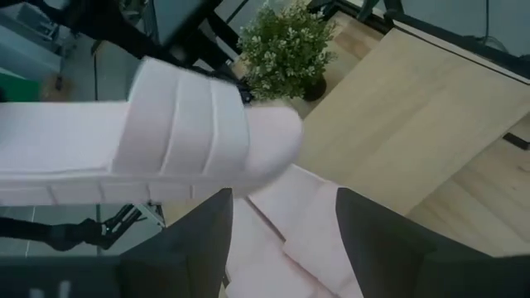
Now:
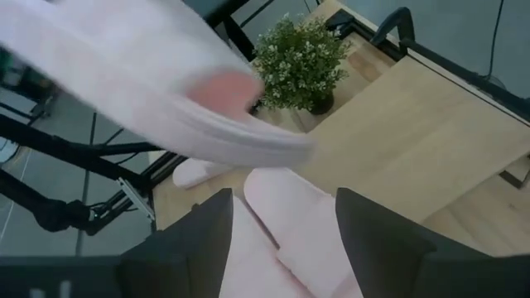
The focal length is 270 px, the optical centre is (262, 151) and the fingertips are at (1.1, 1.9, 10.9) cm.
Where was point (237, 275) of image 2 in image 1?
[246, 269]
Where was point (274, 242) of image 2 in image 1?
[280, 236]
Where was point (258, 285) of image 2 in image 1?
[268, 280]
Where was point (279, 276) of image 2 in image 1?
[288, 269]
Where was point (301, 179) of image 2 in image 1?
[302, 169]
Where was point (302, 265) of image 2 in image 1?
[310, 257]
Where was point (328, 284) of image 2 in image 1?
[337, 274]
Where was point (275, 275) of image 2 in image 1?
[283, 268]
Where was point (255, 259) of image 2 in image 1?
[262, 253]
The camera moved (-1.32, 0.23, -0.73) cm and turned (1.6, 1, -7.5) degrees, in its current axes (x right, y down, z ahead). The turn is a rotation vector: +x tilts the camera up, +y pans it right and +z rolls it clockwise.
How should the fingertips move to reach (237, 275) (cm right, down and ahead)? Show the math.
Match in image 1: (246, 269)
Lens distortion: small
With the camera's turn undone = (246, 269) rotated by (-1.6, -1, 7.5) degrees = (225, 275)
Shift in x = 225 − 237 = -12 px
Pixels from centre = 225 − 262 = -37 px
Depth = (focal length × move right − pixels from centre × move ahead) ÷ shift = (270 × (-1.32) − (-37) × (-0.73)) ÷ (-12) = (-356.4 − 27.01) ÷ (-12) = -383.41 ÷ (-12) = 32.0 cm
Right of the camera ≈ -3.0 cm
Down from the camera ≈ 14.8 cm
Offset = (right, down, depth) − fingertips = (-3.0, 14.8, 32.0) − (1.1, 1.9, 10.9) = (-4.1, 12.9, 21.1) cm
Between the fingers? no
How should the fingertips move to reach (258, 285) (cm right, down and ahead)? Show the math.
Match in image 1: (268, 280)
Lens distortion: small, but the shift is too small to rely on once the turn is undone
Depth ≈ 30.7 cm
Right of the camera ≈ -0.4 cm
Down from the camera ≈ 15.4 cm
Offset = (right, down, depth) − fingertips = (-0.4, 15.4, 30.7) − (1.1, 1.9, 10.9) = (-1.5, 13.5, 19.8) cm
Between the fingers? no
